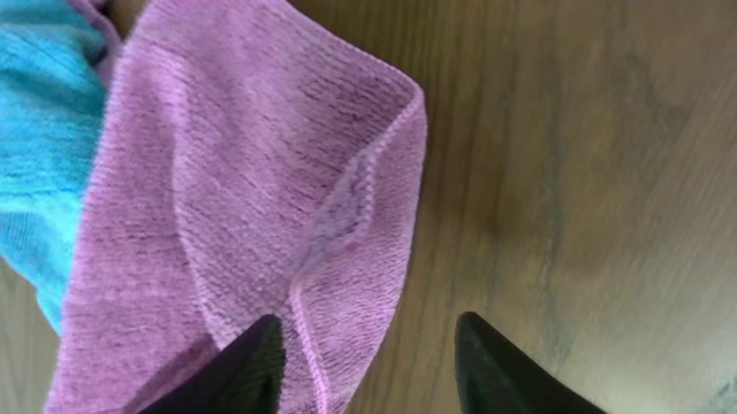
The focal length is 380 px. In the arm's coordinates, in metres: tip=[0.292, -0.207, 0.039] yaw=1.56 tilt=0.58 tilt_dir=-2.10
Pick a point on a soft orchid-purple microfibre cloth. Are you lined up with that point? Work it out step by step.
Soft orchid-purple microfibre cloth: pixel (247, 224)
Where the gripper would land: (433, 281)
Gap right in the image ≈ -0.074 m
Gap up in the image ≈ 0.017 m
Image right, in the arm's axes = (cos(yaw), sin(yaw)) = (cos(1.56), sin(1.56)) = (0.011, 1.000)
Image up, in the arm's axes = (-sin(yaw), cos(yaw)) = (-1.000, 0.011)
Move = gap right × image right + gap up × image up = -0.074 × (0.011, 1.000) + 0.017 × (-1.000, 0.011) = (-0.018, -0.074) m
Goal = tip + move = (0.292, -0.207) + (-0.018, -0.074) = (0.274, -0.281) m
Distance to move = √((-0.018)² + (-0.074)²) = 0.076 m
Lined up (within 0.02 m)? 0.076 ≥ 0.02, so no
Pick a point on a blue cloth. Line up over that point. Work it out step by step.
Blue cloth: pixel (52, 45)
Where the gripper would land: (433, 281)
Gap right in the image ≈ -0.169 m
Gap up in the image ≈ 0.095 m
Image right, in the arm's axes = (cos(yaw), sin(yaw)) = (cos(1.56), sin(1.56)) = (0.011, 1.000)
Image up, in the arm's axes = (-sin(yaw), cos(yaw)) = (-1.000, 0.011)
Move = gap right × image right + gap up × image up = -0.169 × (0.011, 1.000) + 0.095 × (-1.000, 0.011) = (-0.097, -0.168) m
Goal = tip + move = (0.292, -0.207) + (-0.097, -0.168) = (0.195, -0.375) m
Distance to move = √((-0.097)² + (-0.168)²) = 0.194 m
Lined up before moving (within 0.02 m)? 0.194 ≥ 0.02, so no
